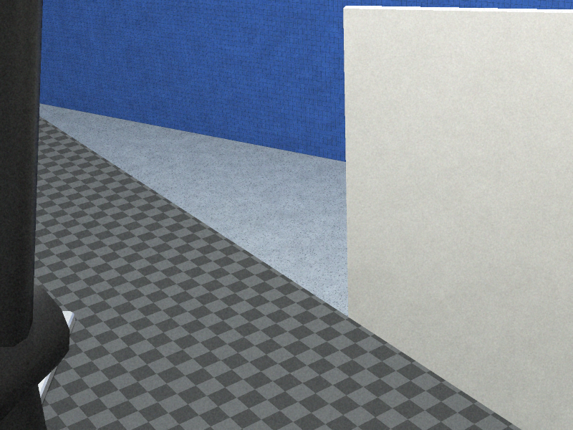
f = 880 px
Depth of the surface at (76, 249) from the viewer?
1.16 meters.

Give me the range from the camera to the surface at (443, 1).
It's 3.13 meters away.

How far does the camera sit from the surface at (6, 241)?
0.54 meters or so.

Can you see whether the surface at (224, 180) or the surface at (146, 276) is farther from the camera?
That's the surface at (224, 180).

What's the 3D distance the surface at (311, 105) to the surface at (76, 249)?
roughly 2.52 meters

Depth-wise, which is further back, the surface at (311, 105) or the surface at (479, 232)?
It would be the surface at (311, 105).

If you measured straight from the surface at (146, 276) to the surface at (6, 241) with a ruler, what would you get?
The distance is about 0.55 meters.

